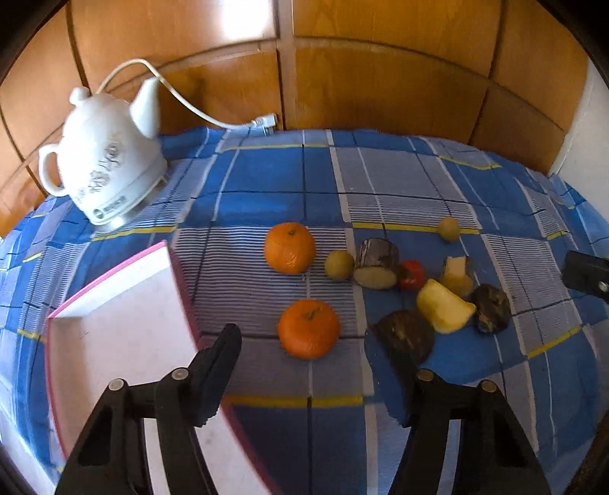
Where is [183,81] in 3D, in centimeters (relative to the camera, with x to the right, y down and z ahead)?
(-19.7, -30.4, 25.8)

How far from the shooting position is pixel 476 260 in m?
0.202

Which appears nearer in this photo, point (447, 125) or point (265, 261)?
point (265, 261)

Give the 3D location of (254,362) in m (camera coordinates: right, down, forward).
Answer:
(-0.034, 0.068, 0.153)

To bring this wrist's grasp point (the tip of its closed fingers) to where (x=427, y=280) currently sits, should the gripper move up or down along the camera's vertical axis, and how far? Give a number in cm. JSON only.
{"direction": "up", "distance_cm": 2.3}

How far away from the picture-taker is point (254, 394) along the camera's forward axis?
0.140m

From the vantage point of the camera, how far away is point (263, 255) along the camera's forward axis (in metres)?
0.204

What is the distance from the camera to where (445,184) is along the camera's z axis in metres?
0.268

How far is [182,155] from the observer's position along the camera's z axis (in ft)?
1.044

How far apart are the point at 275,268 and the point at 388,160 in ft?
0.760

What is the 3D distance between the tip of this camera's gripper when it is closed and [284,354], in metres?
0.041

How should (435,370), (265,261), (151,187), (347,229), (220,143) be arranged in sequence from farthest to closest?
(220,143)
(151,187)
(347,229)
(265,261)
(435,370)

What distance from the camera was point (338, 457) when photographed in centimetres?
11.5

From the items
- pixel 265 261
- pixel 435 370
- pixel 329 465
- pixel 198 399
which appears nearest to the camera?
pixel 198 399

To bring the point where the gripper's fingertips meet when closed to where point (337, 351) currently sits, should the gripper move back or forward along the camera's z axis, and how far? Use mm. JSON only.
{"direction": "forward", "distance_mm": 28}

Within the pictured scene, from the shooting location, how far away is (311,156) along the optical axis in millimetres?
292

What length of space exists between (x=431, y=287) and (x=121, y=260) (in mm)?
303

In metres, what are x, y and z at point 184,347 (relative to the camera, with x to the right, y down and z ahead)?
(-0.090, 0.062, 0.154)

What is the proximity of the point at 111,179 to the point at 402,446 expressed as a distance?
376 millimetres

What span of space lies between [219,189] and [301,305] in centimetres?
18.4

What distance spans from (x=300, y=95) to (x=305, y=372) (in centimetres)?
38.8

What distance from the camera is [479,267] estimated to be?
19.8 centimetres

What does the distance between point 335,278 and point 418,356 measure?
0.088m

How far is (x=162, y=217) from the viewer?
234 millimetres

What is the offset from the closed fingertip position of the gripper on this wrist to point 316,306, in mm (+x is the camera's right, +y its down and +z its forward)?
(9, -9, 14)

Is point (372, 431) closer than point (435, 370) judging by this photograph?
Yes

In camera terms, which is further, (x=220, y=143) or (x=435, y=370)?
(x=220, y=143)
